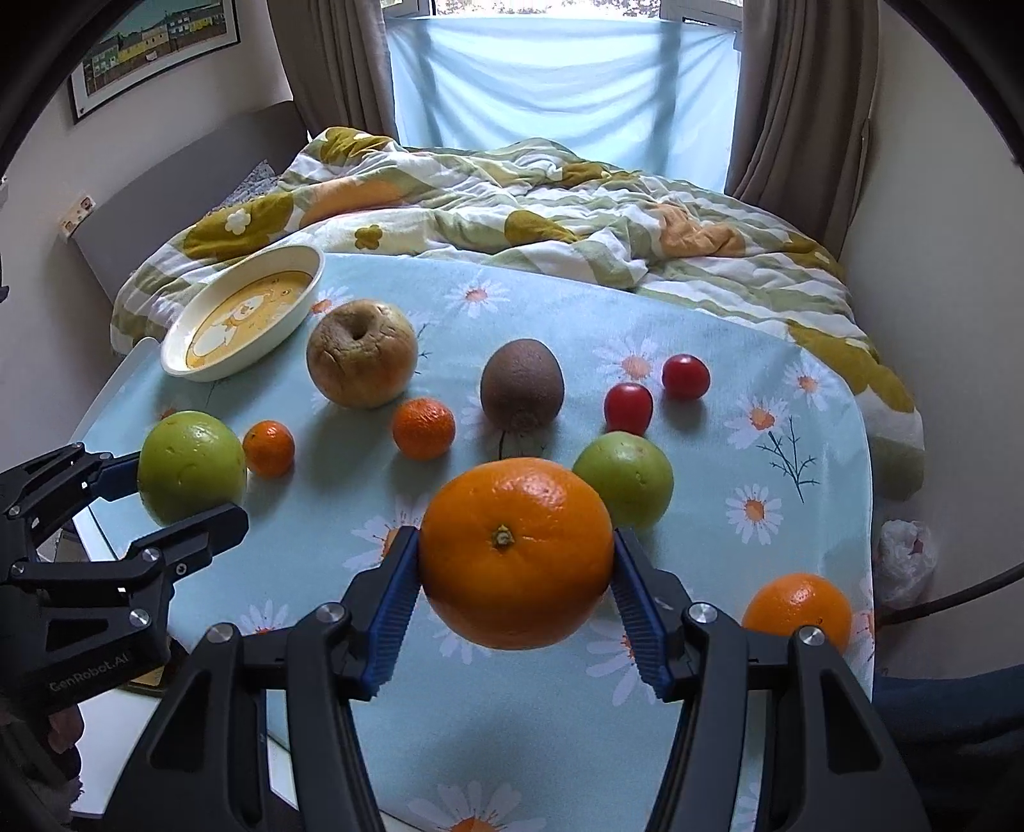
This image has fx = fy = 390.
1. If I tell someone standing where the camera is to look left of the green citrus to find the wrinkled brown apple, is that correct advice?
Yes
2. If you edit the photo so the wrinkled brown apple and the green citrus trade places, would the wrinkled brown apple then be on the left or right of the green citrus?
Right
